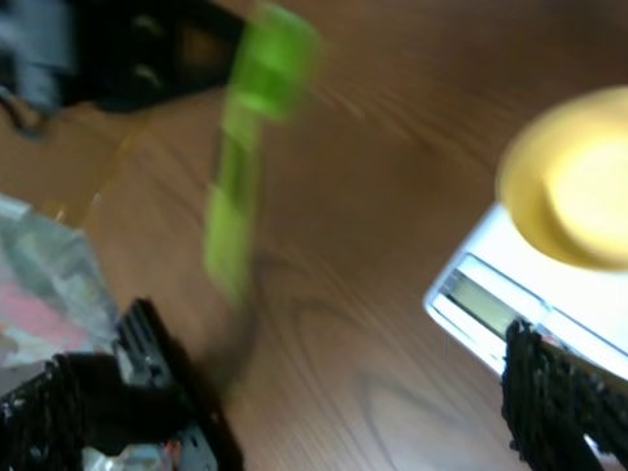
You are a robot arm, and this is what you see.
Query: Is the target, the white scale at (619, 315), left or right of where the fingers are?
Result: right
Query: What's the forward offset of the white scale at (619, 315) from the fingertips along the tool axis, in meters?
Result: approximately 0.155 meters
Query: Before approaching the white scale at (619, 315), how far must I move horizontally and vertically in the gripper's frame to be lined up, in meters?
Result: right by 0.221 meters and down by 0.090 meters
